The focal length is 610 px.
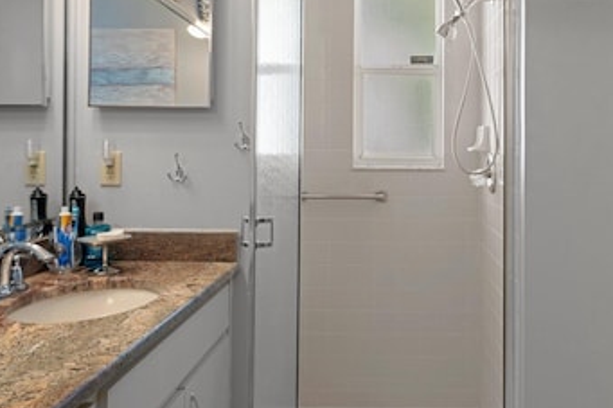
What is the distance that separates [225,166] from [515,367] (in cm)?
133

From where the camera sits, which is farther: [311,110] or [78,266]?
[311,110]

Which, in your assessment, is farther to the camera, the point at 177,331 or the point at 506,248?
the point at 506,248

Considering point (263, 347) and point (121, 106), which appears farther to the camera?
point (121, 106)

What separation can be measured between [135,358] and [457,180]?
2152 millimetres

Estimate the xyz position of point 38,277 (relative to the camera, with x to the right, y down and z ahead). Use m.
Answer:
(-0.80, 0.22, 2.02)

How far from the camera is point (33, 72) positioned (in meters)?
2.08

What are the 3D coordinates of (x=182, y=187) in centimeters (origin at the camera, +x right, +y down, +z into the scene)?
(-44, -6, 229)

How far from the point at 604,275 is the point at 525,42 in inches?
31.8

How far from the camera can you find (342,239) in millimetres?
3239

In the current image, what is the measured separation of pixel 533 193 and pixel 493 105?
0.84 m

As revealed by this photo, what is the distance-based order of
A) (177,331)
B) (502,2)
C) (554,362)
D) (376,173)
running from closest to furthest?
(177,331) → (554,362) → (502,2) → (376,173)

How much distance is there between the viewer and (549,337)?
1.98 meters

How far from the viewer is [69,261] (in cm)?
210

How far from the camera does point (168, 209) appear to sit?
2.30m

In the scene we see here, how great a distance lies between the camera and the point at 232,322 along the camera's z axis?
7.35ft

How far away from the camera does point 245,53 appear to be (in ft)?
7.31

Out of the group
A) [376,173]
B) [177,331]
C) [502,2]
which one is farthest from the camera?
[376,173]

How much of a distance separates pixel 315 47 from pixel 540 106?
1.53 metres

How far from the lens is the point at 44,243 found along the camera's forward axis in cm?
215

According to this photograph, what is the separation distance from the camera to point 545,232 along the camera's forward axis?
195cm

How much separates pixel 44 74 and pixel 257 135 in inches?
36.6

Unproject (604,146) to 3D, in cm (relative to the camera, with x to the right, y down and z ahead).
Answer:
(93, -18, 180)
